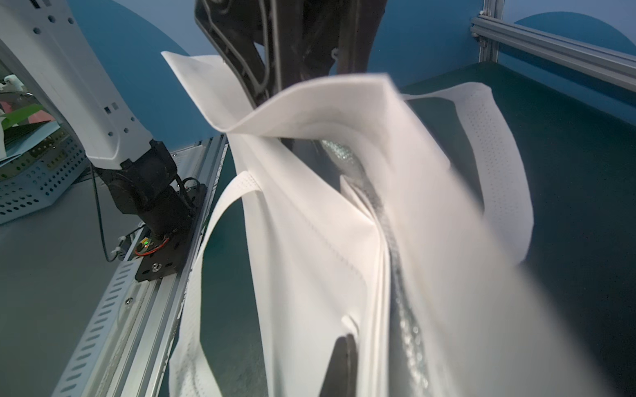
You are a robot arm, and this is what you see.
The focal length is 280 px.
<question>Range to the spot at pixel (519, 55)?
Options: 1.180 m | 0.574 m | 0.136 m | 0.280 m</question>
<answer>0.574 m</answer>
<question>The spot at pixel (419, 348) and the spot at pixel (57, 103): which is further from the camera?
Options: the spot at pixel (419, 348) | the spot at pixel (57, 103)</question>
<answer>the spot at pixel (57, 103)</answer>
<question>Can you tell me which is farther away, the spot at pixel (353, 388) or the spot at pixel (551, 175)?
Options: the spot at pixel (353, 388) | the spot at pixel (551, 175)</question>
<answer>the spot at pixel (551, 175)</answer>
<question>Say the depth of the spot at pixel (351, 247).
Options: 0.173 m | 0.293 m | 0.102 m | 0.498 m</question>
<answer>0.102 m</answer>
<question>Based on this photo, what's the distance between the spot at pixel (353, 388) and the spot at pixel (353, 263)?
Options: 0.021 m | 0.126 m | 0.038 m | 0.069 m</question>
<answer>0.038 m</answer>
